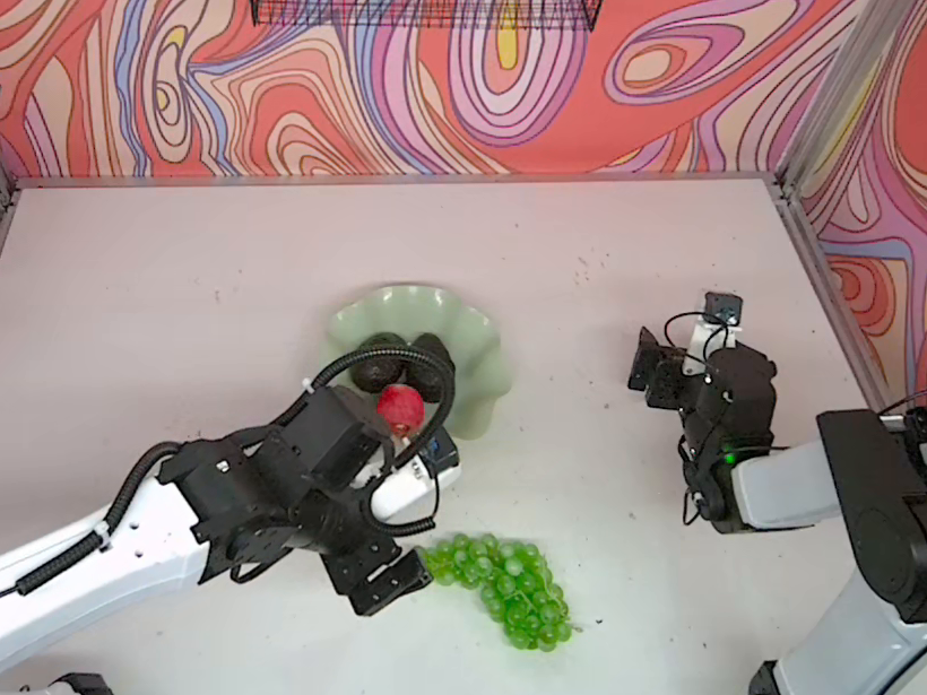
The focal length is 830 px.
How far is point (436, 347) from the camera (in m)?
1.01
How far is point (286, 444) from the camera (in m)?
0.60
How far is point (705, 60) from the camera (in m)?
1.14
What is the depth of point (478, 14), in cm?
109.1
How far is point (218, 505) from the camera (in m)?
0.54
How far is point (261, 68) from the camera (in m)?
1.13
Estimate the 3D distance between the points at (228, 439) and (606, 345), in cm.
61.8
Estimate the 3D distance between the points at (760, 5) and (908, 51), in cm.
18.4
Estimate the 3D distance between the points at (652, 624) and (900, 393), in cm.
47.5
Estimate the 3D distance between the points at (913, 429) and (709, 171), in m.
0.78
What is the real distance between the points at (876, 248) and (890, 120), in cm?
16.5
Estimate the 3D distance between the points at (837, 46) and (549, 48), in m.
0.39
